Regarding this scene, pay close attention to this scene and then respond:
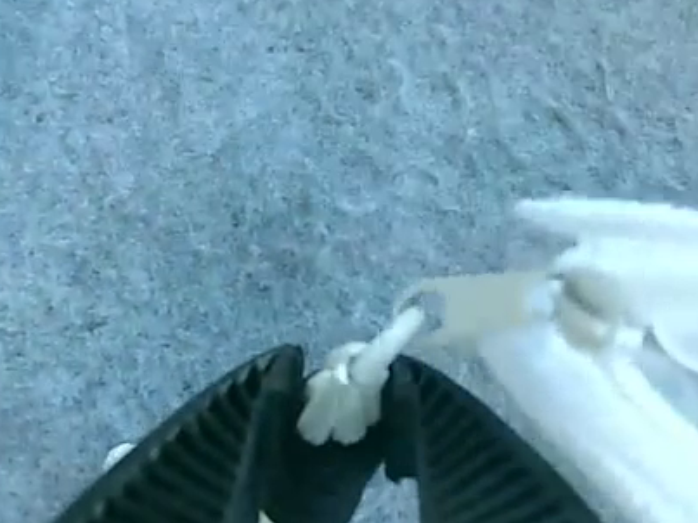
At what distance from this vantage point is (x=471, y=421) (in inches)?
4.26

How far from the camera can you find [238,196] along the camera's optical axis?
0.751 feet

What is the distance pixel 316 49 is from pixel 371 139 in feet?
0.121

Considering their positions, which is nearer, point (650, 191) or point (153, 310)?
point (153, 310)

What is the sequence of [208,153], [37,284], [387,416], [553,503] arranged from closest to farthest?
[553,503], [387,416], [37,284], [208,153]

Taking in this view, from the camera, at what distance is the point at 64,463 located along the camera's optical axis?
7.75 inches

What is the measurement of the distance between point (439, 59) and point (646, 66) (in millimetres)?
78

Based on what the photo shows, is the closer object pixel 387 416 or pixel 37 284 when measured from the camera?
pixel 387 416

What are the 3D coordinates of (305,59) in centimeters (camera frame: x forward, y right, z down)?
(25.0, -1.4, -6.5)

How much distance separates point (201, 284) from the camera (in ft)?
0.714

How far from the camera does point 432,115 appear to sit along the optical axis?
25.0 centimetres

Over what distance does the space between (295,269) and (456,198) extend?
0.183ft

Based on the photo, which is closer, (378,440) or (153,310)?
(378,440)

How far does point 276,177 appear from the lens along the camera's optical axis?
233mm

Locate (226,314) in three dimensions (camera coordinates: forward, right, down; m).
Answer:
(0.216, -0.033, 0.014)

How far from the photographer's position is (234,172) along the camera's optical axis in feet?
0.760

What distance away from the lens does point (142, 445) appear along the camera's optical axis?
4.06 inches

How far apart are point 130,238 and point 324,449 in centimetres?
11.6

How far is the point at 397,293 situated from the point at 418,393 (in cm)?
10.7

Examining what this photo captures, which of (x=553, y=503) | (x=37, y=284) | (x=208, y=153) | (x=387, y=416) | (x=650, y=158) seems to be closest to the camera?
(x=553, y=503)

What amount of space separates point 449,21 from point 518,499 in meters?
0.206

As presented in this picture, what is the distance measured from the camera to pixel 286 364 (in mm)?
128

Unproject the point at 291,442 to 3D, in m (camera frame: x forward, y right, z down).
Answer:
(0.123, -0.009, 0.028)
